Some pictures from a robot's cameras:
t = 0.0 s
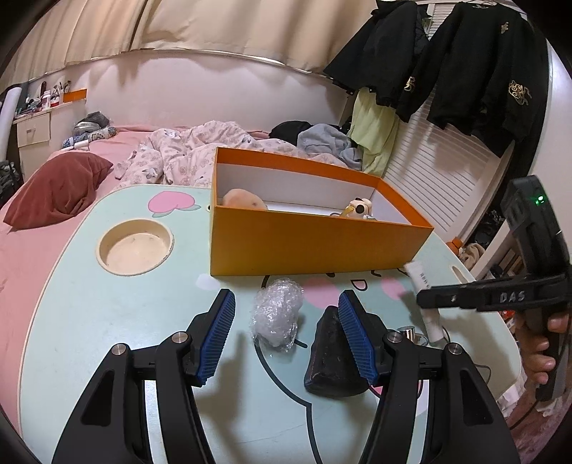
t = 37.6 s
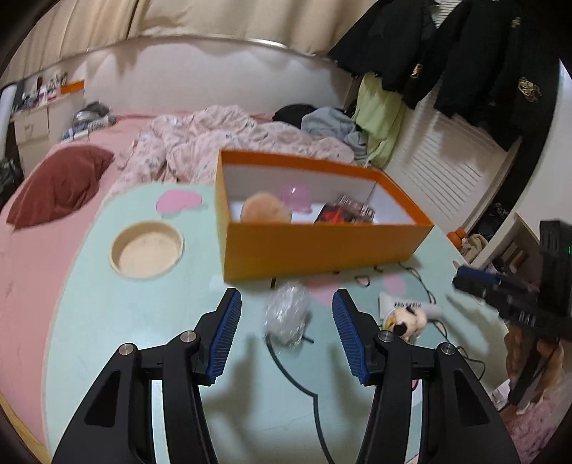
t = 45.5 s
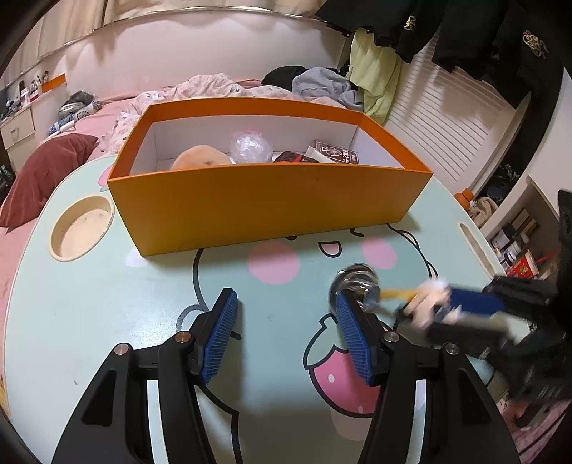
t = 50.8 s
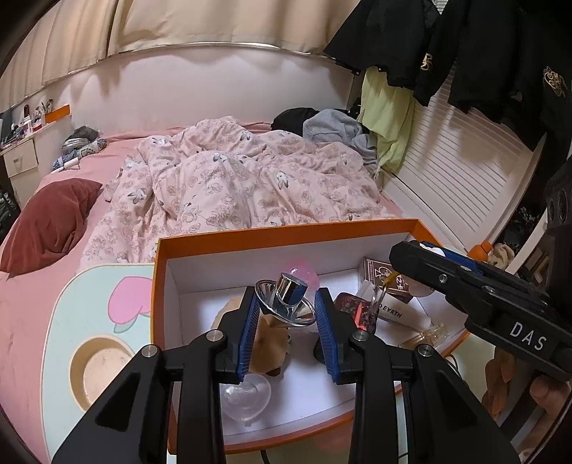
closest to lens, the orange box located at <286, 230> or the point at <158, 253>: the point at <158, 253>
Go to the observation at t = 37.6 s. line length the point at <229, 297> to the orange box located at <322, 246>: 10 cm
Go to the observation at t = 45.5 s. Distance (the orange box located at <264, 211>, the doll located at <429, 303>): 11 cm
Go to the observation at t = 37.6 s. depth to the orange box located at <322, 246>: 18 cm
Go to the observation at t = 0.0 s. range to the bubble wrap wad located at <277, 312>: 13 cm
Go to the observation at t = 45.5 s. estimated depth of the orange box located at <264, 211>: 14 cm
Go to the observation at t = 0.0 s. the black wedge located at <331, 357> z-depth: 11 cm
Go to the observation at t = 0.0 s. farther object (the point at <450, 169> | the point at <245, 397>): the point at <450, 169>
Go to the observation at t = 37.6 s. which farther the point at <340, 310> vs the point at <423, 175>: the point at <423, 175>
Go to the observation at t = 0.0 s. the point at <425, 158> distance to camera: 80 cm
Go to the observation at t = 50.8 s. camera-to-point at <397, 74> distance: 55 cm
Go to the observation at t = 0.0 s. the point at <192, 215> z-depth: 23 cm
